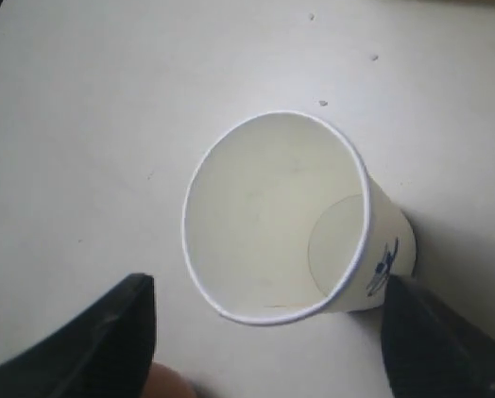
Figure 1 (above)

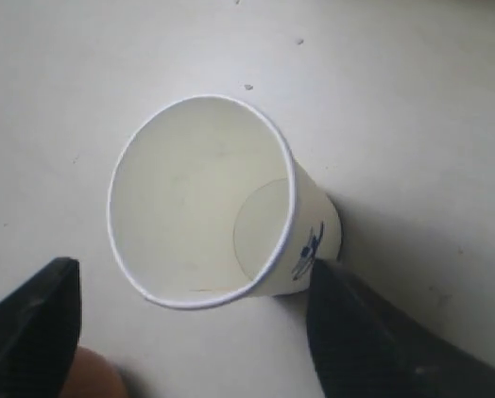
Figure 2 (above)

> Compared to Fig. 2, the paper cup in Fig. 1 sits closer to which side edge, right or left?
Right.
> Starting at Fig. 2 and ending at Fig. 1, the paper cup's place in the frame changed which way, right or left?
Right.
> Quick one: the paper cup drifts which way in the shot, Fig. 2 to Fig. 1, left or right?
Right.
